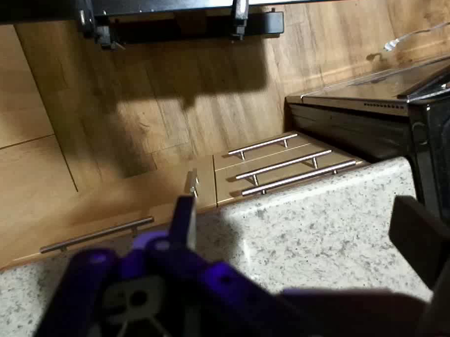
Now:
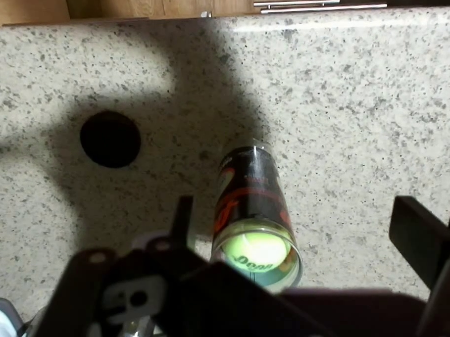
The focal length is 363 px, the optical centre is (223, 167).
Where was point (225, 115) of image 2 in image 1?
hidden
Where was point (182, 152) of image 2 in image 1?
hidden
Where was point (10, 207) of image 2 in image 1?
out of view
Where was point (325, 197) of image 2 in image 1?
hidden
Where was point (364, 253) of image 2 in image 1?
out of view
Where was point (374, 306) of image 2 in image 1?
on the gripper
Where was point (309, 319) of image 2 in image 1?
on the gripper
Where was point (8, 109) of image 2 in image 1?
hidden
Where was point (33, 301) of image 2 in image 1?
out of view
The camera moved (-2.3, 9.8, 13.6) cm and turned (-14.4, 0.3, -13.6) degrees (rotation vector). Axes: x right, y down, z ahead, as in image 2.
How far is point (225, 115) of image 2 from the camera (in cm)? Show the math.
In image 1: hidden, so can't triangulate
Depth by eye ≈ 46.5 cm
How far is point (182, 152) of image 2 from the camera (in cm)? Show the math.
In image 1: hidden, so can't triangulate
Depth by eye ≈ 48.8 cm
